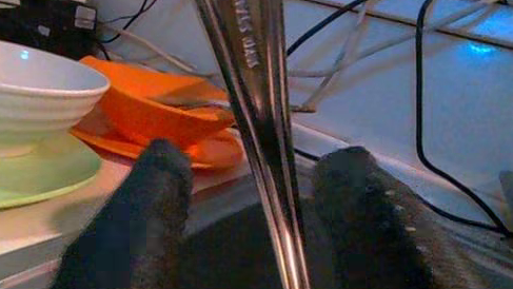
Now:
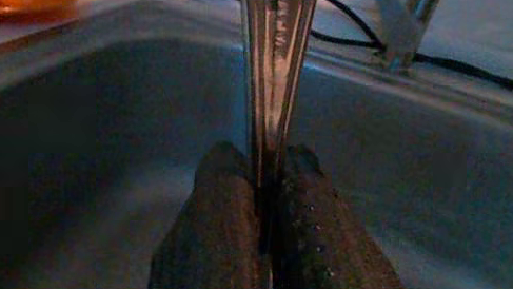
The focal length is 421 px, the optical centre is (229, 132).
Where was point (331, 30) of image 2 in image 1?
[452, 208]
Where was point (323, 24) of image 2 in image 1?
[444, 201]
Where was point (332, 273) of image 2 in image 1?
on the gripper
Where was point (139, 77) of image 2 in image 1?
hidden
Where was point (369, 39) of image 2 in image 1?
[493, 223]
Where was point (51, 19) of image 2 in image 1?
[222, 173]
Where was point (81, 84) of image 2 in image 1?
[242, 231]
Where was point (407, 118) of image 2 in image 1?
out of view
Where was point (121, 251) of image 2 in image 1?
out of view
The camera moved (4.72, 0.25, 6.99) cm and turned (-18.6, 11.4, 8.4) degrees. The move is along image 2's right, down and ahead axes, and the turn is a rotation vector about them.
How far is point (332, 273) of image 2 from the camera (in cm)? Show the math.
In image 1: it moves with the camera, so can't triangulate
Depth by eye ≈ 6.1 cm
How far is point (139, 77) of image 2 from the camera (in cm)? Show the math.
In image 1: hidden, so can't triangulate
Depth by eye ≈ 35.4 cm
